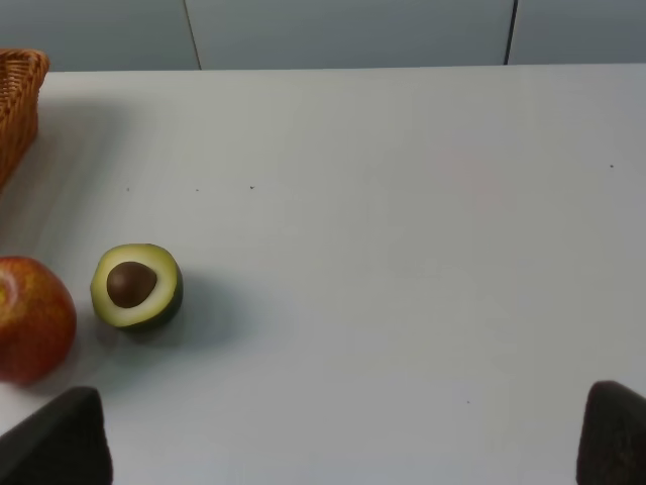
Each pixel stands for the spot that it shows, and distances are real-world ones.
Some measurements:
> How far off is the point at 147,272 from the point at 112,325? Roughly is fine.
4 cm.
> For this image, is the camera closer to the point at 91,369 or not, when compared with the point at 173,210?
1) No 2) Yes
2
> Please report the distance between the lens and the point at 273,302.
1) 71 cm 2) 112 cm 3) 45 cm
3
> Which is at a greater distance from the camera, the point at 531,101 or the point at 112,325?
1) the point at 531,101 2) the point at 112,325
1
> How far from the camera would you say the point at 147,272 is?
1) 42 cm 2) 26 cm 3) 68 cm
1
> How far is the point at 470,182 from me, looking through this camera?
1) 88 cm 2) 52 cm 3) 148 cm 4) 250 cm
2
